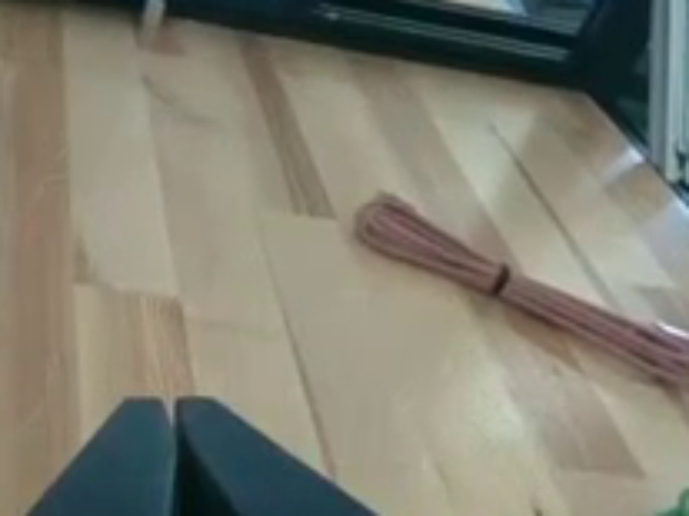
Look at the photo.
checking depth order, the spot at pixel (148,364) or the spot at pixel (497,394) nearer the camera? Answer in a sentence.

The spot at pixel (148,364) is in front.

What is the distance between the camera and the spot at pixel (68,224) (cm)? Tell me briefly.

About 46.4 centimeters.

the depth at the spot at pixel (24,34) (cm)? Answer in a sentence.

It's roughly 60.7 centimeters from the lens.

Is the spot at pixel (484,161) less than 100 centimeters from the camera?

Yep.

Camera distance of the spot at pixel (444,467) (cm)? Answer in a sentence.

Its depth is about 42.0 centimeters.

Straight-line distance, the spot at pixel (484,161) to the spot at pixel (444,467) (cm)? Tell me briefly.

Just about 27.5 centimeters.

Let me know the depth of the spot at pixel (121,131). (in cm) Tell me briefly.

54.9 centimeters.

